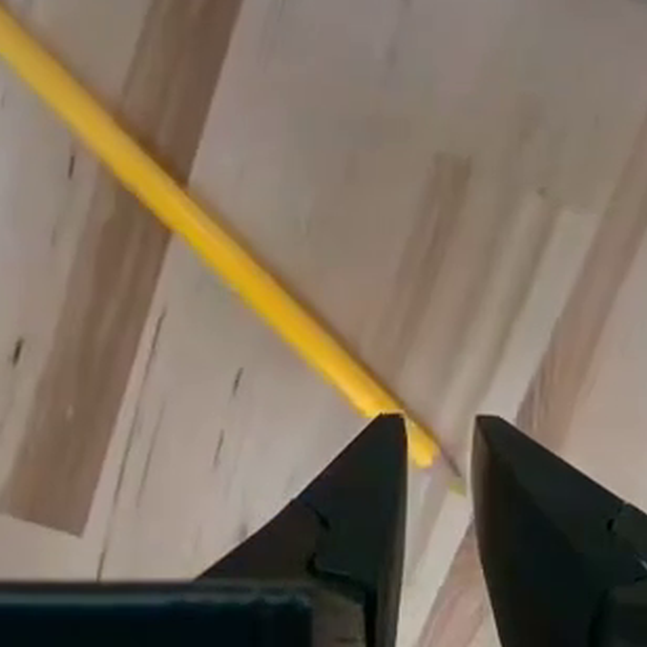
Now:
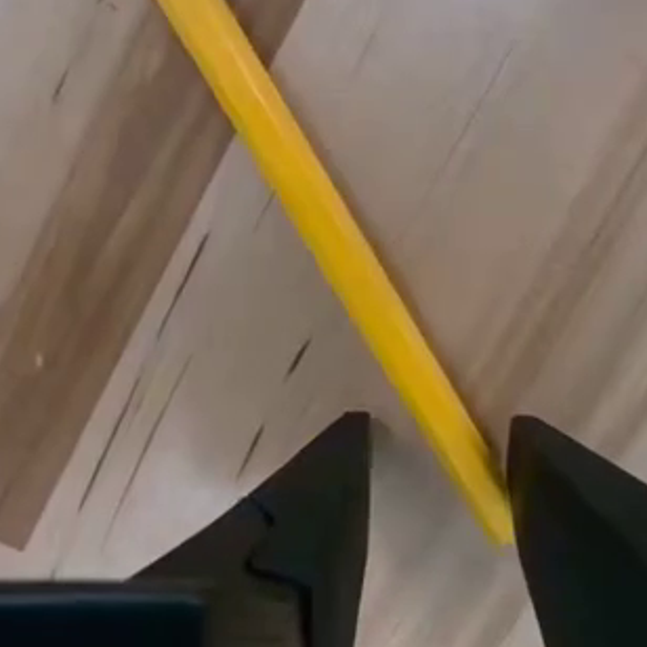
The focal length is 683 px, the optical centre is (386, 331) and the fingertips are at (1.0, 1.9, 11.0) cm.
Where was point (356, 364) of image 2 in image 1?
[282, 378]
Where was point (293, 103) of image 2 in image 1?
[207, 208]
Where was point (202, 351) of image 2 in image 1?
[174, 389]
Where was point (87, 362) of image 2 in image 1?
[100, 407]
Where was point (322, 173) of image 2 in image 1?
[238, 246]
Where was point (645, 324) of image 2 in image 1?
[474, 319]
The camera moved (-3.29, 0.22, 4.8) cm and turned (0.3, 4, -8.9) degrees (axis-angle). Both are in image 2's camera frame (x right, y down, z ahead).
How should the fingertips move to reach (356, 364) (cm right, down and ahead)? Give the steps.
Match in image 1: (282, 378)
Lens distortion: small
Corrected for the turn = (282, 378) rotated by (-0.3, -4, 8.9) degrees = (226, 362)
Shift in x = 226 - 356 = -130 px
Pixels from centre = 226 - 386 = -160 px
Depth = (focal length · move right - pixels from centre · move ahead) / shift = (683 · (-3.29) - (-160) · 4.8) / (-130) = (-2247.07 - (-768)) / (-130) = -1479.07 / (-130) = 11.4 cm
Right of the camera = (x - centre x) · depth / focal length = (356 - 386) · 11.4 / 683 = -0.5 cm
Down from the camera = (y - centre y) · depth / focal length = (364 - 331) · 11.4 / 683 = 0.6 cm
Offset = (right, down, depth) - fingertips = (-0.5, 0.6, 11.4) - (1.0, 1.9, 11.0) = (-1.5, -1.3, 0.4) cm
Between the fingers? maybe
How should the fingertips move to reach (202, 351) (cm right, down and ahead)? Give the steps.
Match in image 1: (174, 389)
Lens distortion: small
Corrected for the turn = (174, 389) rotated by (-0.3, -4, 8.9) degrees = (114, 356)
Shift in x = 114 - 202 = -88 px
Pixels from centre = 114 - 386 = -272 px
Depth = (focal length · move right - pixels from centre · move ahead) / shift = (683 · (-3.29) - (-272) · 4.8) / (-88) = (-2247.07 - (-1305.6)) / (-88) = -941.47 / (-88) = 10.7 cm
Right of the camera = (x - centre x) · depth / focal length = (202 - 386) · 10.7 / 683 = -2.9 cm
Down from the camera = (y - centre y) · depth / focal length = (351 - 331) · 10.7 / 683 = 0.3 cm
Offset = (right, down, depth) - fingertips = (-2.9, 0.3, 10.7) - (1.0, 1.9, 11.0) = (-3.9, -1.6, -0.3) cm
Between the fingers? maybe
